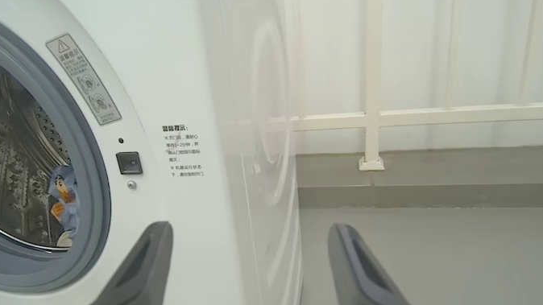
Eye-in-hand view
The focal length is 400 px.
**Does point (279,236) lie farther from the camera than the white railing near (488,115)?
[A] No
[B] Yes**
A

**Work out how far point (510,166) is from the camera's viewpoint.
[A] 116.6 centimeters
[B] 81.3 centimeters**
A

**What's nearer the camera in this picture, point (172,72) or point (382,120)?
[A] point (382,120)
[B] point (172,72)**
B

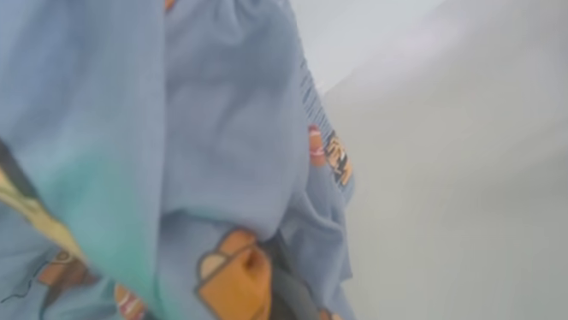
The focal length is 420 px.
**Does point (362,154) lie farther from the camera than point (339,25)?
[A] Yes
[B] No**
A

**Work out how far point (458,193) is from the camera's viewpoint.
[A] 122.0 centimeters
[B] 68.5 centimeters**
B

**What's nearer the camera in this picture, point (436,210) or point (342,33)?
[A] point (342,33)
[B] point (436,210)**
A

